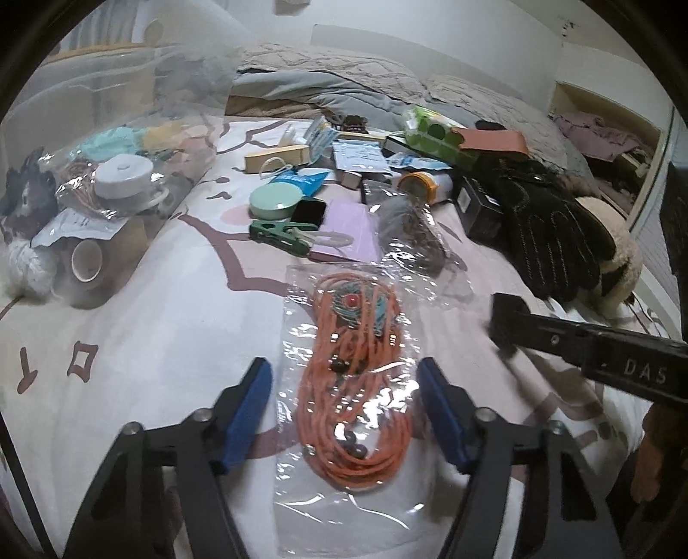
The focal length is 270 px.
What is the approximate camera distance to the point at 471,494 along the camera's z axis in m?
0.044

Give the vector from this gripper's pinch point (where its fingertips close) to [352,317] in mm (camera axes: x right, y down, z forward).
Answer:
(6, -23, 8)

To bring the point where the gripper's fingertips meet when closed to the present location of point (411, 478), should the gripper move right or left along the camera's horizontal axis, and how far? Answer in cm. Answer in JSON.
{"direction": "right", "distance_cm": 2.9}

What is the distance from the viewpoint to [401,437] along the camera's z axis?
0.099 m

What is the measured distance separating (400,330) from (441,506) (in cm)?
9.4

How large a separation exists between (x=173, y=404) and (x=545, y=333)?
187 millimetres

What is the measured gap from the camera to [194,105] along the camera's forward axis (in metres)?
0.202

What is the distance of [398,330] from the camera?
14.0 centimetres

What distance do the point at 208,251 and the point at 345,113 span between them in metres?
0.687

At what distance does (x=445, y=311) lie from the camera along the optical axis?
16.3 centimetres

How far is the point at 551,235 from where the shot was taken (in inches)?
7.81

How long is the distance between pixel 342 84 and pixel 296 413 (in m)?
0.831

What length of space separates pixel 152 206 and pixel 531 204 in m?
0.358

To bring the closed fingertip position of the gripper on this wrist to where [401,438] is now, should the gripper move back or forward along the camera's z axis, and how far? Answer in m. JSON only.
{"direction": "back", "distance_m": 0.032}

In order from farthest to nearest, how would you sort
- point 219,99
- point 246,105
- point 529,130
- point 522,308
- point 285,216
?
point 529,130
point 246,105
point 219,99
point 285,216
point 522,308

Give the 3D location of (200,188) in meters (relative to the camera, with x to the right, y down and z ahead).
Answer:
(-0.164, -0.123, 0.257)

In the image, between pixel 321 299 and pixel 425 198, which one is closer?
pixel 321 299

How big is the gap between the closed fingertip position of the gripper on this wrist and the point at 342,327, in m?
0.019

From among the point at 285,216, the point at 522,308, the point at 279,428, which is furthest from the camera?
the point at 285,216

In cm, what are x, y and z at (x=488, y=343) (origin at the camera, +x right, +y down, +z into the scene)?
(9.3, 3.1, 14.7)

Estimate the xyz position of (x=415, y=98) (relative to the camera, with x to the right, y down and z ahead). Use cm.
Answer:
(23.7, -62.8, 64.7)

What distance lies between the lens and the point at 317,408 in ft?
0.351

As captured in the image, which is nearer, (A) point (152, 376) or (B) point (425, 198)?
(A) point (152, 376)

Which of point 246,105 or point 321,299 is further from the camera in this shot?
point 246,105

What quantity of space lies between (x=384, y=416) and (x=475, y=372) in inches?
2.45

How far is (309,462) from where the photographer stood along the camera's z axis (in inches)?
3.51

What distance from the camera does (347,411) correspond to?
10.7 cm
